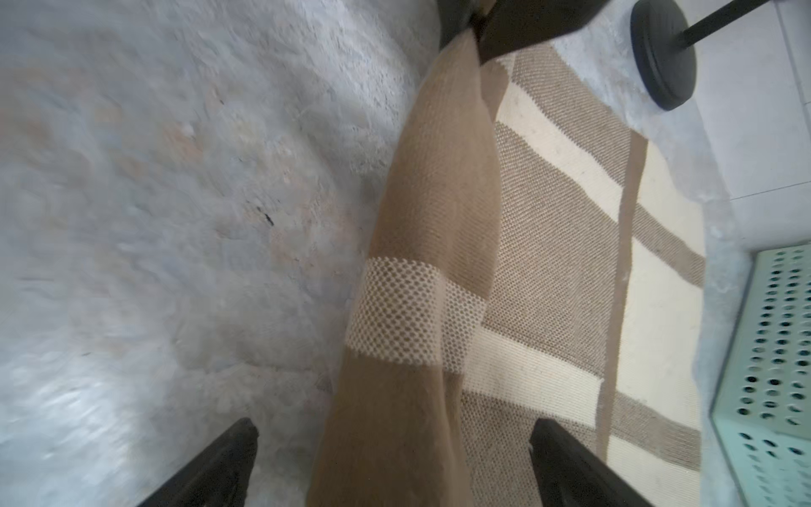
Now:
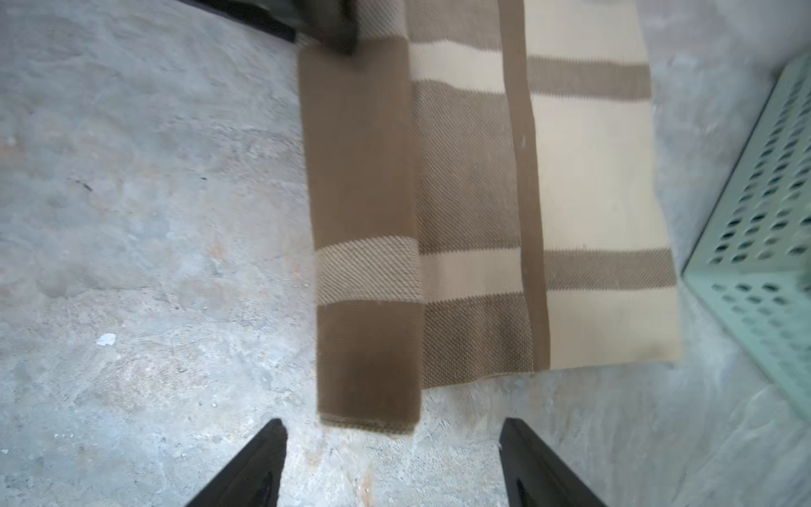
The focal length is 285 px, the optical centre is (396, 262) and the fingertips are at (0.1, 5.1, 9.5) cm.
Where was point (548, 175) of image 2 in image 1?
[630, 316]
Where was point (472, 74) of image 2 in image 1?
[601, 193]
